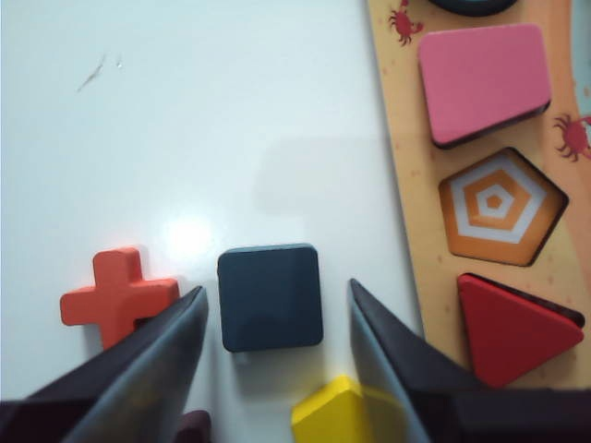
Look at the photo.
need width of the cube
(Unit: inches)

1.3 inches

Estimate the camera's range to the cube. (Unit: inches)

5.3 inches

